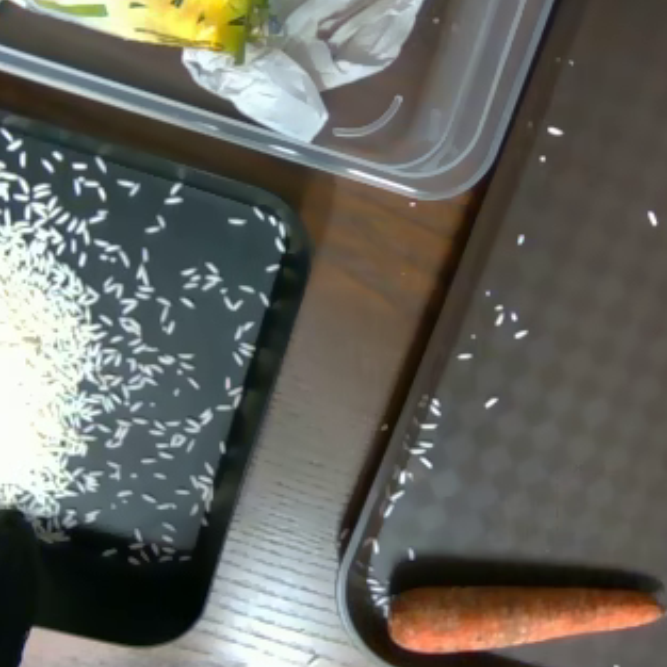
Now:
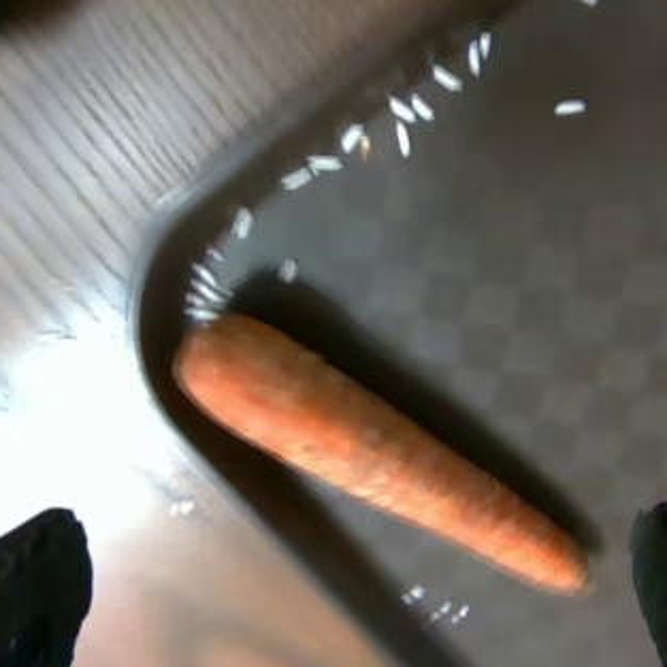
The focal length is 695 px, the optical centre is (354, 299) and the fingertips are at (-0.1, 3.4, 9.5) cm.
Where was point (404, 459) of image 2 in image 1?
[527, 612]
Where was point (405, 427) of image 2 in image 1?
[516, 593]
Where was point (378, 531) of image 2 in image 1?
[540, 655]
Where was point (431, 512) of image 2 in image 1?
[558, 629]
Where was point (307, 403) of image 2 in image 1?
[464, 616]
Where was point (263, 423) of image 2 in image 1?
[450, 640]
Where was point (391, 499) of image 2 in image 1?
[534, 636]
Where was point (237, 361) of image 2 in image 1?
[418, 618]
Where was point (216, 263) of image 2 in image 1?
[372, 572]
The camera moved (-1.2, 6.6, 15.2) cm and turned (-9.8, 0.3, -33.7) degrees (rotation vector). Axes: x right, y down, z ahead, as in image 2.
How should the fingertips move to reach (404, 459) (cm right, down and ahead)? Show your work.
Match in image 1: (527, 612)
Lens distortion: too large to triangulate
Estimated depth ≈ 17.8 cm
Right of the camera = (x − centre x) × depth ÷ focal length = (404 − 354) × 17.8 ÷ 695 = 1.3 cm
Down from the camera = (y − centre y) × depth ÷ focal length = (459 − 299) × 17.8 ÷ 695 = 4.1 cm
From the fingertips = (right, down, depth) − fingertips = (1.3, 4.1, 17.8) − (-0.1, 3.4, 9.5) = (1.4, 0.7, 8.3) cm
If I closed now, would that point be between the fingertips? no
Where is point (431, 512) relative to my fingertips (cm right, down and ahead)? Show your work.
Match in image 1: (558, 629)
Lens distortion: small
Without the rotation = (558, 629) rotated by (9.8, -0.3, 33.7) degrees = (371, 550)
Shift in x = 371 − 431 = -60 px
Pixels from centre = 371 − 354 = 17 px
Depth = (focal length × move right − pixels from centre × move ahead) ÷ shift = (695 × (-1.2) − 17 × 15.2) ÷ (-60) = (-834 − 258.4) ÷ (-60) = -1092.4 ÷ (-60) = 18.2 cm
Right of the camera = (x − centre x) × depth ÷ focal length = (431 − 354) × 18.2 ÷ 695 = 2.0 cm
Down from the camera = (y − centre y) × depth ÷ focal length = (512 − 299) × 18.2 ÷ 695 = 5.6 cm
From the fingertips = (right, down, depth) − fingertips = (2.0, 5.6, 18.2) − (-0.1, 3.4, 9.5) = (2.1, 2.2, 8.7) cm
If I closed now, would that point be between the fingertips? no
